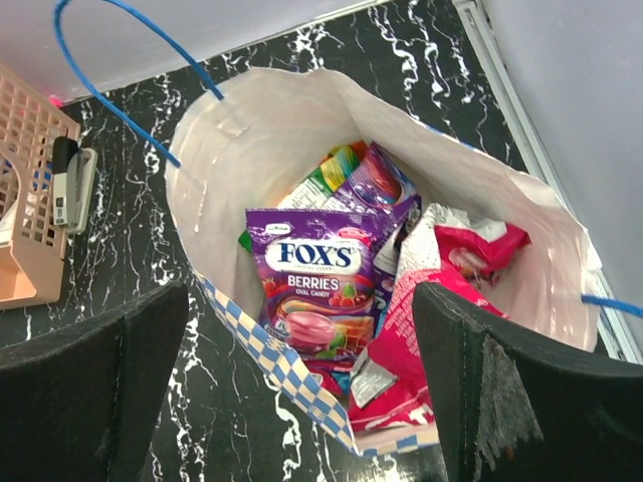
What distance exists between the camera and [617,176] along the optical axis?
424mm

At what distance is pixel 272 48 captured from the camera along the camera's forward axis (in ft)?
2.197

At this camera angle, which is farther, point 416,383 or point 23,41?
point 23,41

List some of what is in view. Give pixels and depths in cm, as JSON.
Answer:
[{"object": "magenta pouch", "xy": [402, 351], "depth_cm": 26.7}]

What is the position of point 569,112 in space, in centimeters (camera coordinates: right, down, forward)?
(30.6, -16.4, 48.5)

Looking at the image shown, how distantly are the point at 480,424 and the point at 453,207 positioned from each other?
34.5 cm

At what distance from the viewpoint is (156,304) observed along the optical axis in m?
0.118

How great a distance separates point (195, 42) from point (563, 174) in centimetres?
61.8

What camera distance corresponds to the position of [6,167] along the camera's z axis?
63.5cm

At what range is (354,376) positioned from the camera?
1.086ft

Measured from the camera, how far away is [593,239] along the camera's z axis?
48.7cm

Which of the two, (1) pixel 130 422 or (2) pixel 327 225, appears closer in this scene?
(1) pixel 130 422

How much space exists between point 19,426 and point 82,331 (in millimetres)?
31

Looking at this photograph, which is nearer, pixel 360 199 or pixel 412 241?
pixel 412 241

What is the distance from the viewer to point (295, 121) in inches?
14.82

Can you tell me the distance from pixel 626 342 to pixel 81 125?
0.877m

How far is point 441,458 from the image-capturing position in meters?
0.436

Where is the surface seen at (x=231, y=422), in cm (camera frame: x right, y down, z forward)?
(-11.3, 22.1, 49.0)
